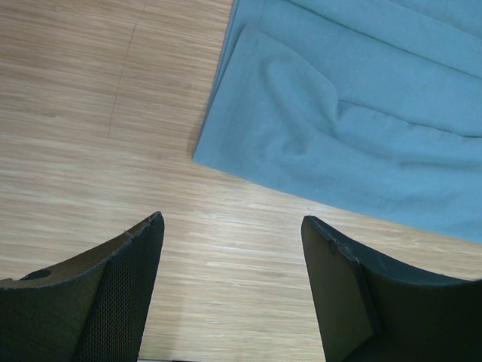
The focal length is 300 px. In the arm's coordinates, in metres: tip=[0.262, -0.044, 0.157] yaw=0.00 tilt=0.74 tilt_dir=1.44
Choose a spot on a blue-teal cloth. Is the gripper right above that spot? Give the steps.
Blue-teal cloth: at (345, 105)
Going straight down, the gripper lands at: (218, 179)
Offset right in the image ~ 0.126 m
Offset up in the image ~ 0.074 m
Image right, in the arm's axes = (cos(yaw), sin(yaw)) = (cos(0.00), sin(0.00)) = (1.000, 0.000)
Image up, in the arm's axes = (-sin(yaw), cos(yaw)) = (0.000, 1.000)
Move = offset right * image right + offset up * image up = 0.126 * (1.000, 0.000) + 0.074 * (0.000, 1.000) = (0.126, 0.074) m
New position = tip + move = (0.262, -0.044) + (0.126, 0.074) = (0.388, 0.030) m
Length of the move = sqrt(0.126**2 + 0.074**2) = 0.146 m
Lined up (within 0.02 m)? 0.146 >= 0.02, so no
